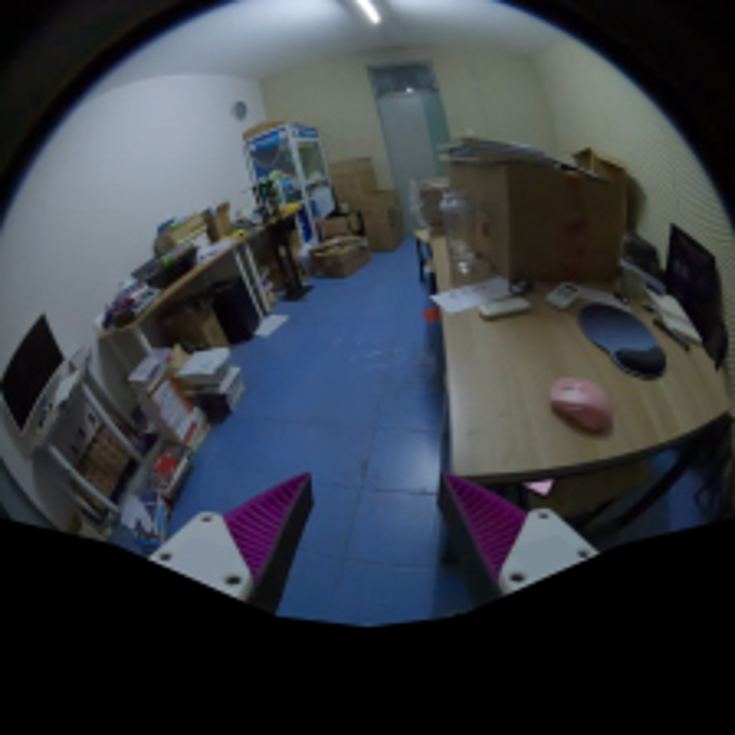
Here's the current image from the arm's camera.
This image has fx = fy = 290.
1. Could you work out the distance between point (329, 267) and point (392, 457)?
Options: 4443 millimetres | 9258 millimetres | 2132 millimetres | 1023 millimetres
2132 millimetres
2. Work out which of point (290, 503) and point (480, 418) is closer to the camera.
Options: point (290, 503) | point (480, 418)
point (290, 503)
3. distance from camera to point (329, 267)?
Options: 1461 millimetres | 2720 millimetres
2720 millimetres
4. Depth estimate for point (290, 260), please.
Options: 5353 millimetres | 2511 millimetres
2511 millimetres
